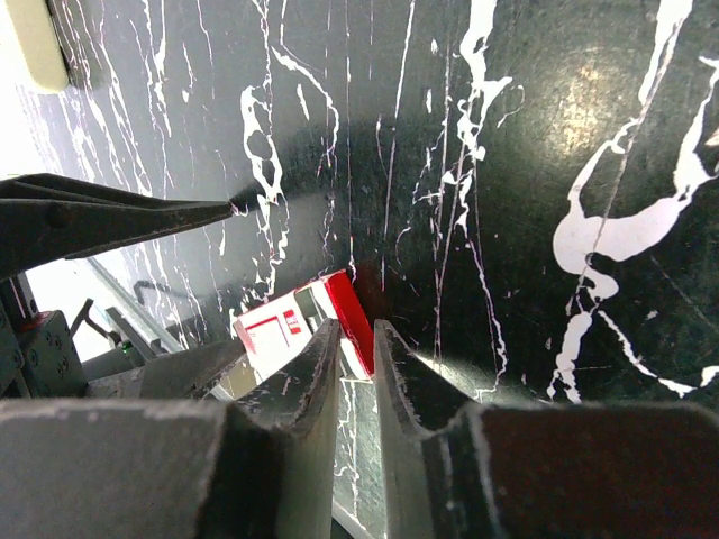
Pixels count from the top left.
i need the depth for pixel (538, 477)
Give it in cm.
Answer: 3.1
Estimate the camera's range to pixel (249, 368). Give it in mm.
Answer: 261
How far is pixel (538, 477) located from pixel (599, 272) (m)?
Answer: 0.073
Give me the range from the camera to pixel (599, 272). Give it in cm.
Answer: 9.2
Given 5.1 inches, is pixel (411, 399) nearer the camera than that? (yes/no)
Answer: Yes.
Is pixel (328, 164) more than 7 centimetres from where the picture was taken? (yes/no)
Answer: Yes.
